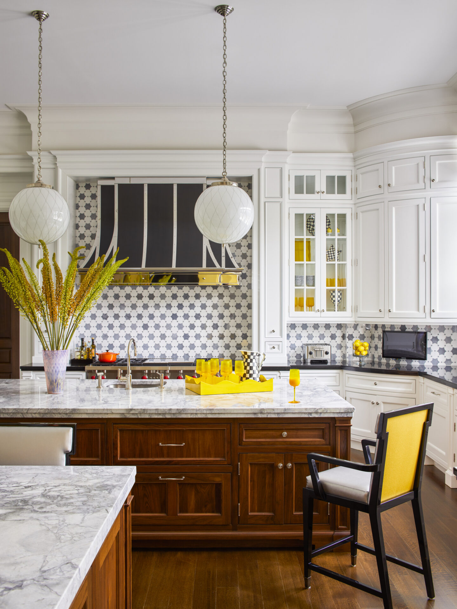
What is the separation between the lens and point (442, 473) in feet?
12.3

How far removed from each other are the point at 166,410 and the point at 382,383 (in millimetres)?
2570

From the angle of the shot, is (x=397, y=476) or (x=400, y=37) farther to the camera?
(x=400, y=37)

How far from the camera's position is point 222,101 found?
14.2 feet

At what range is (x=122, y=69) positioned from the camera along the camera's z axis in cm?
380

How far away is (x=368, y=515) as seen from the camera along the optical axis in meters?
2.99

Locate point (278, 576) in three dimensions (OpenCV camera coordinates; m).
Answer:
(0.26, 1.40, 2.26)

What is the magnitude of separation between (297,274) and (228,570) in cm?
295

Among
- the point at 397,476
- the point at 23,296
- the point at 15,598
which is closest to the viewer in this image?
the point at 15,598

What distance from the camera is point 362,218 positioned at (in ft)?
14.8

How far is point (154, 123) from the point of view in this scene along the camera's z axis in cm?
449

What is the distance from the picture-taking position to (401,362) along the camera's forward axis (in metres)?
4.49

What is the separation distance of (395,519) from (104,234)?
3.54 metres

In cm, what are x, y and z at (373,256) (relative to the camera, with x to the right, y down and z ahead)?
(146, -48, 442)

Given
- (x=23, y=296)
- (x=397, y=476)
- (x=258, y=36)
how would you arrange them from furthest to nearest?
(x=258, y=36) → (x=23, y=296) → (x=397, y=476)

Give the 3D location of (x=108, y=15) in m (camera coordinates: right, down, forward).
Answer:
(-0.84, -2.03, 3.09)

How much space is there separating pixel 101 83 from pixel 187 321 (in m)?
2.46

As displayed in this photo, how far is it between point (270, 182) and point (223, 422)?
111 inches

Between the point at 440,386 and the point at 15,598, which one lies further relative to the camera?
the point at 440,386

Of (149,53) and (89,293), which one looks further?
(149,53)

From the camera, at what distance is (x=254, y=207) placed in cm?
451

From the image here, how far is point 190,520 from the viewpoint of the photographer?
7.98 feet

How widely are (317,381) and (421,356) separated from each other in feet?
5.81
